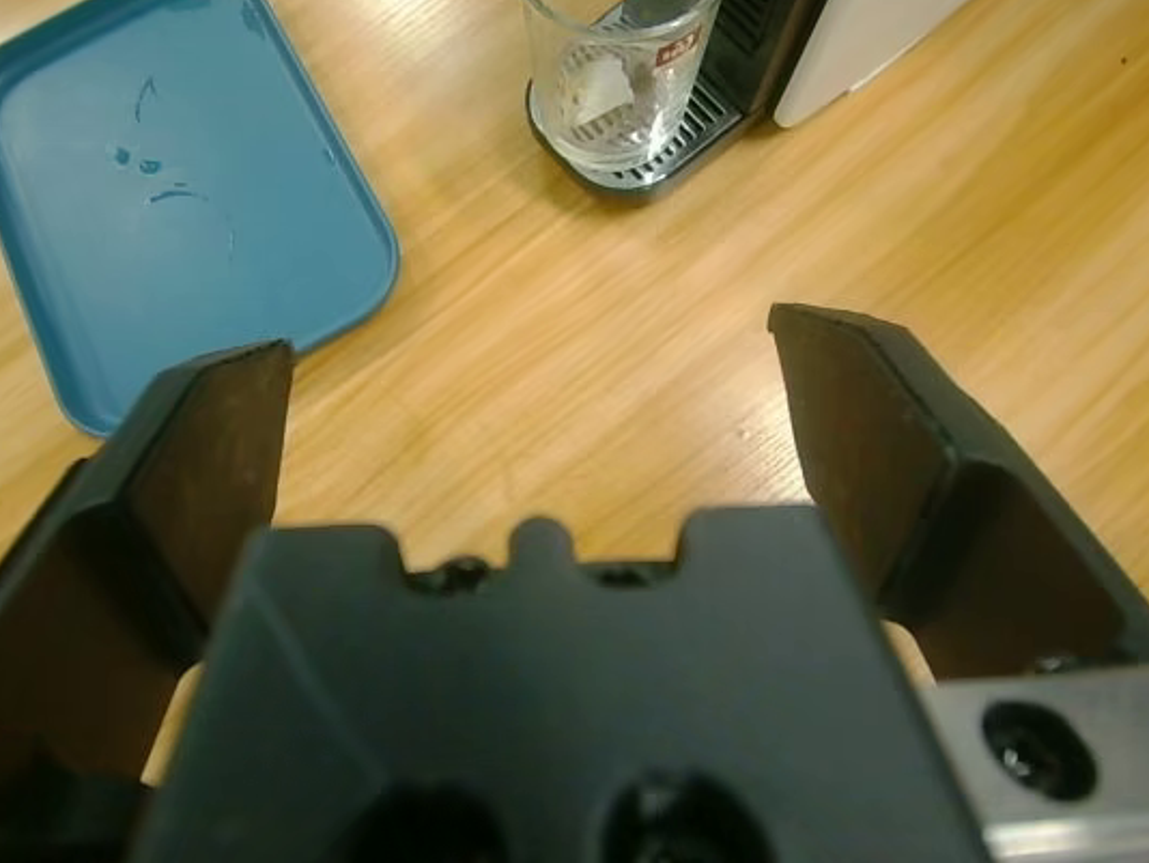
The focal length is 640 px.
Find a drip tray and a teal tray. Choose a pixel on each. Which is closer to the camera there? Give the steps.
Drip tray: at (674, 153), depth: about 28.4 cm
Teal tray: at (171, 177), depth: about 32.2 cm
Comparison: 28.4 < 32.2
Closer: drip tray
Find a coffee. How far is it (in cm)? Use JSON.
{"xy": [610, 112], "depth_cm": 24.7}
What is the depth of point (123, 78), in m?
0.337
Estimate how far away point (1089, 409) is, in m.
0.273
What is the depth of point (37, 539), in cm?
6.8
